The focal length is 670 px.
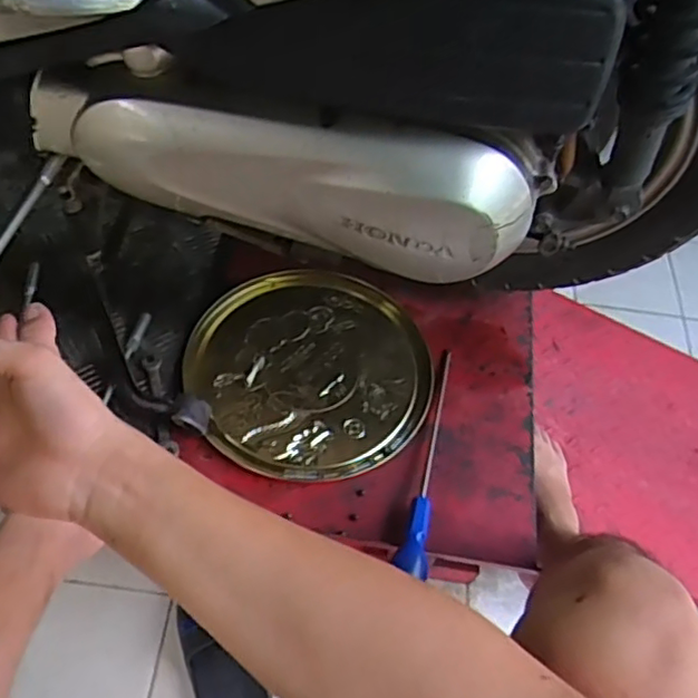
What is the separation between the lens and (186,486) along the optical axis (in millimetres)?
353

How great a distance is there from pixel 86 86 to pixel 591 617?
0.459m

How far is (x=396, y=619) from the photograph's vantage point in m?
0.308

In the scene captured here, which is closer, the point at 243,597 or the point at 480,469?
the point at 243,597

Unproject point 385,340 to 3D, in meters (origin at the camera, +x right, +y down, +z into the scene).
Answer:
(0.041, -0.009, 0.753)

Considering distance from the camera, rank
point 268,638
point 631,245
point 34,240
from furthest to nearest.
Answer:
point 34,240 → point 631,245 → point 268,638

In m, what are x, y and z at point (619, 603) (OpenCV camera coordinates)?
(0.138, 0.130, 0.340)

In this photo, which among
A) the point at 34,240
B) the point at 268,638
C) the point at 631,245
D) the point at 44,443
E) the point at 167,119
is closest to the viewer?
the point at 268,638

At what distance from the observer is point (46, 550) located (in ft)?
1.675

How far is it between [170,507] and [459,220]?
0.278m

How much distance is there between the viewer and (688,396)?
107.3cm

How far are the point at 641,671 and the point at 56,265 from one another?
28.11 inches

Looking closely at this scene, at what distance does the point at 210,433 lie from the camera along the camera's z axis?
2.218ft

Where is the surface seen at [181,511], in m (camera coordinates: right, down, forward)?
(-0.087, 0.084, 0.345)

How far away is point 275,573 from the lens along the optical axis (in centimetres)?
32.3

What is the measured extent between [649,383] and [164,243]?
766mm

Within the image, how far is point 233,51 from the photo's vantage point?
1.292 feet

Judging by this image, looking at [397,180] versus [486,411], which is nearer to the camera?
[397,180]

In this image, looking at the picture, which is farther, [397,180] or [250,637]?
[397,180]

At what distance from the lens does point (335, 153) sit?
46.7 cm

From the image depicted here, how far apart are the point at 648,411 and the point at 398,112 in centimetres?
76.1

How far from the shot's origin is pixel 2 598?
45.0 centimetres

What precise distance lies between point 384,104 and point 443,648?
0.322m
